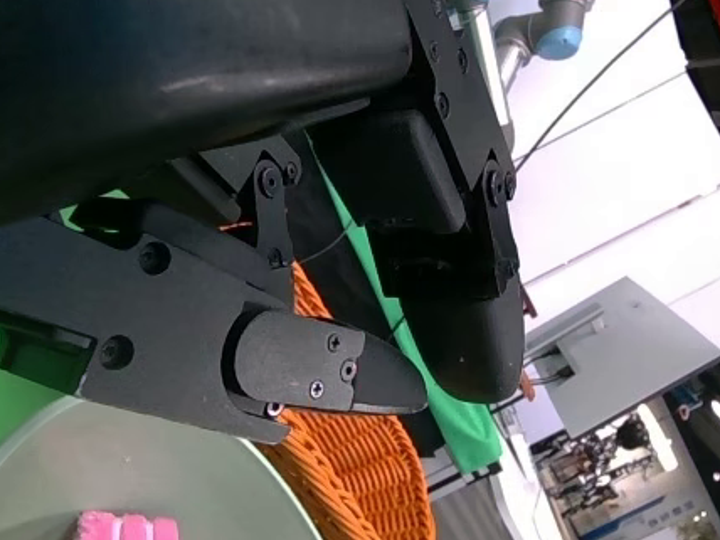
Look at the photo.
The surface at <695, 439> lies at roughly 18.1 ft from the camera.
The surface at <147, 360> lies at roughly 0.3 ft from the camera.
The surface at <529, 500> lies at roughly 4.6 ft from the camera.
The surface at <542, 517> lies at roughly 4.8 ft from the camera.
